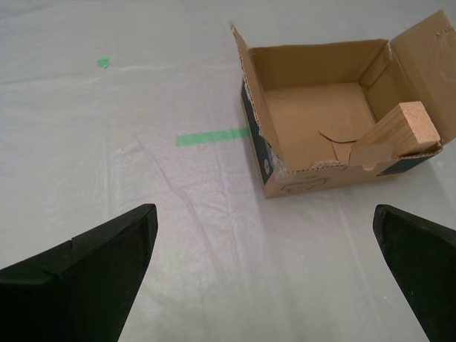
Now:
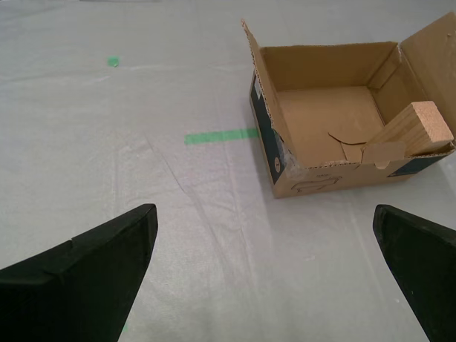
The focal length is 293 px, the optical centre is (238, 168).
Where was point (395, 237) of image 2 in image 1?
on the gripper
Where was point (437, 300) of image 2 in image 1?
on the gripper
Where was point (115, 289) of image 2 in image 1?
on the gripper
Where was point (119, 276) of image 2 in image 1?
on the gripper
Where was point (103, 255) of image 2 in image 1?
on the gripper
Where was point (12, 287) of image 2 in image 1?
on the gripper
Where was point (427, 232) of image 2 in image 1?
on the gripper
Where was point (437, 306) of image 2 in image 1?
on the gripper
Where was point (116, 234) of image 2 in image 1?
on the gripper
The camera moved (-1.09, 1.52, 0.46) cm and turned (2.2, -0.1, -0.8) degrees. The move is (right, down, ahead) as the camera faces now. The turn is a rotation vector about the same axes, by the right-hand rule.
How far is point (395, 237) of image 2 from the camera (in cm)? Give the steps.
Same point in image 1: it moves with the camera, so can't triangulate
Depth ≈ 9.3 cm
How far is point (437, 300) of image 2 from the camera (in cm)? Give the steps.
Same point in image 1: it moves with the camera, so can't triangulate
Depth ≈ 7.7 cm
